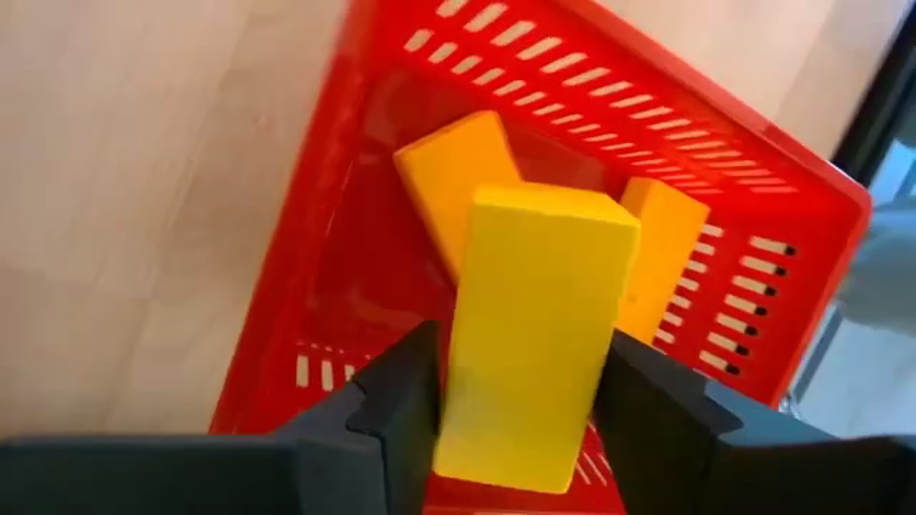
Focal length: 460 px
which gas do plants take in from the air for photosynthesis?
carbon dioxide
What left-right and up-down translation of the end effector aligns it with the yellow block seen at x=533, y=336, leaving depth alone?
0.002 metres to the right, then 0.015 metres up
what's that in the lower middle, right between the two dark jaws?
it's a yellow rectangular block.
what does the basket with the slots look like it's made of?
plastic
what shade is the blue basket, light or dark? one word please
red
